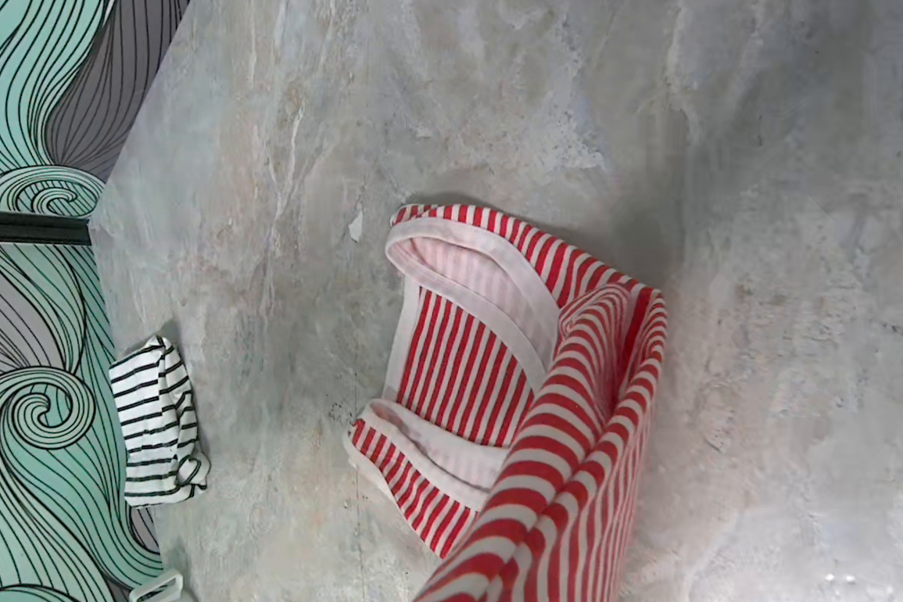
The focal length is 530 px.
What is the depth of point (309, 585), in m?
0.478
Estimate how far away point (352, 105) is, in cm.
38.1
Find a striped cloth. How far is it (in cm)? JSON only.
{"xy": [166, 464], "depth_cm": 62.6}
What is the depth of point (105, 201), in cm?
73.9
